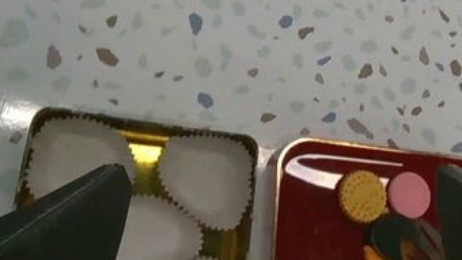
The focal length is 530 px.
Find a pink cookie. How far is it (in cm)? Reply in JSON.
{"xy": [406, 189], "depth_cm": 51.4}
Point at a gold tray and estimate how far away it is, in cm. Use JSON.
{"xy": [147, 136], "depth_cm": 42.8}
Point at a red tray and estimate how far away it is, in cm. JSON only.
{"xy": [317, 237], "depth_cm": 47.6}
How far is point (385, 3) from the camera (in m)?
0.572
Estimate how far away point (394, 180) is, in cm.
51.3
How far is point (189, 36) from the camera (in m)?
0.488
